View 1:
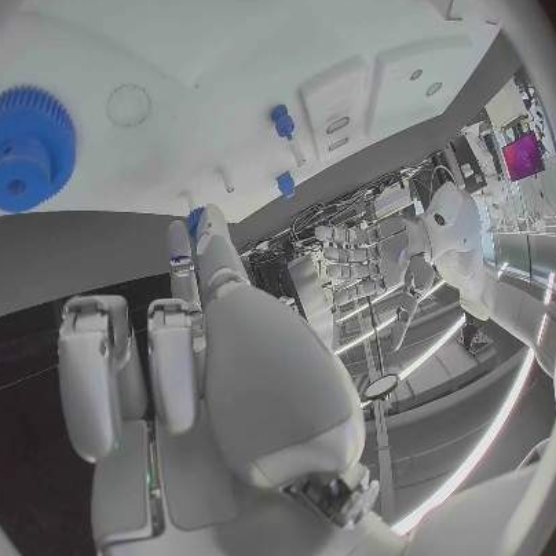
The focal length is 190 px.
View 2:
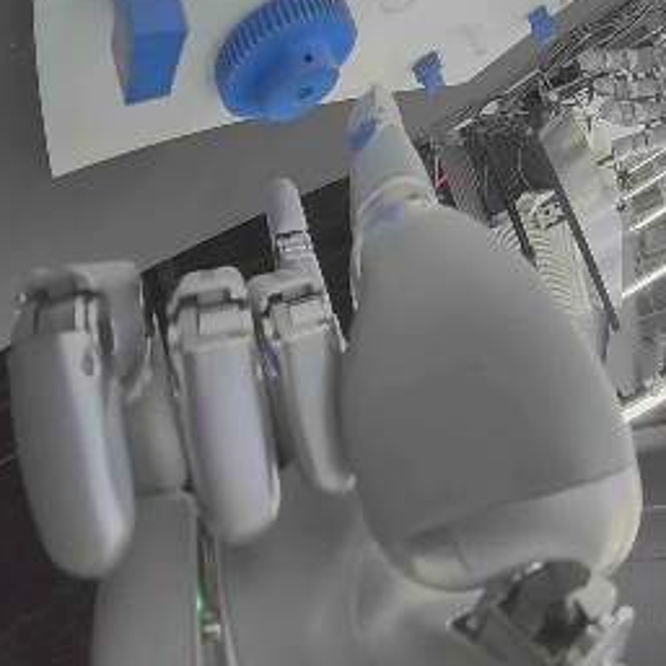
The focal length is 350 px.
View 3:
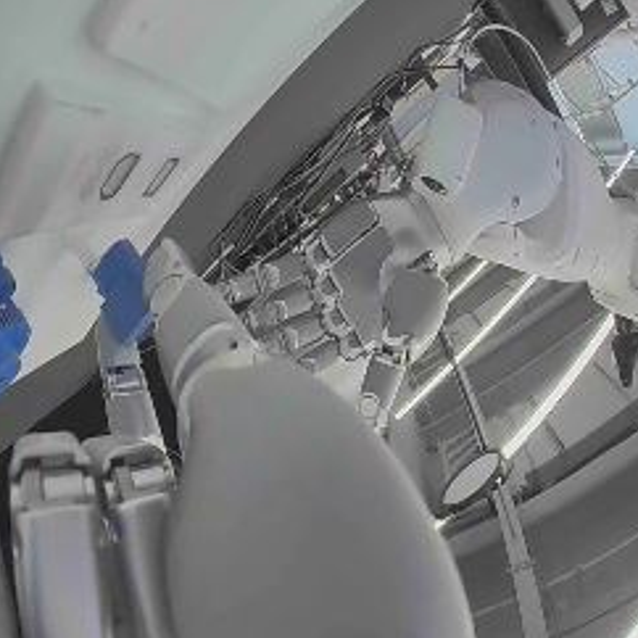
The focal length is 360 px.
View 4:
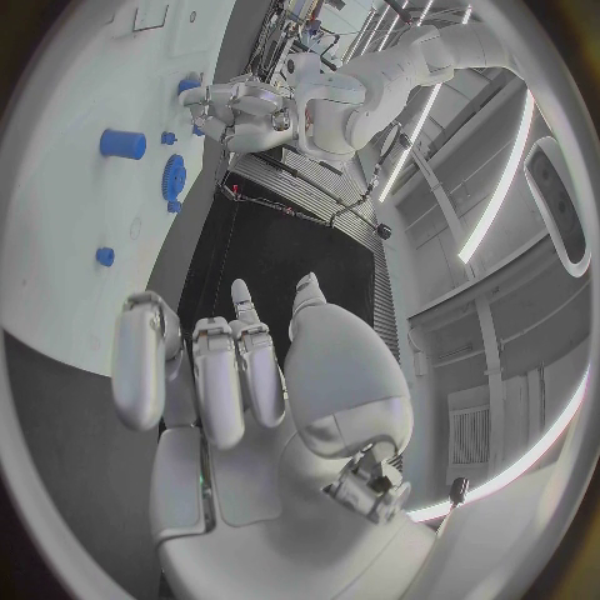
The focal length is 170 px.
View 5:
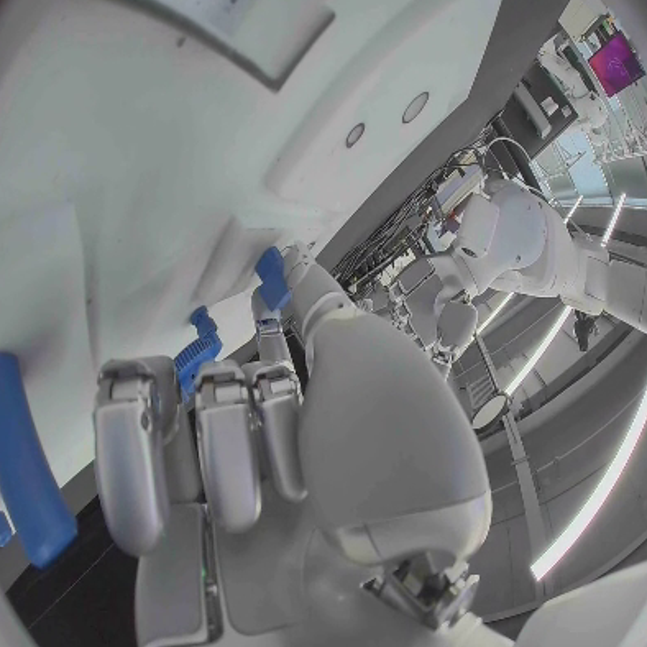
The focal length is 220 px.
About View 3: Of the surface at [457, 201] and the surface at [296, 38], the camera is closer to the surface at [296, 38].
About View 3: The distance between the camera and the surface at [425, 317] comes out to 224 mm.
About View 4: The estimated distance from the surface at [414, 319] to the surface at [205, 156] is 2385 mm.
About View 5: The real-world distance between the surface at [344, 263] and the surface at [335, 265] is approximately 36 mm.
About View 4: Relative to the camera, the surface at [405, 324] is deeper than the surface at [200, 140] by 1513 mm.
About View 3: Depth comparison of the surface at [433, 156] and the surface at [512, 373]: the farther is the surface at [512, 373].
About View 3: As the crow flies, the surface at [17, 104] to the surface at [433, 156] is 198 mm.
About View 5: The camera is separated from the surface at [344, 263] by 508 mm.
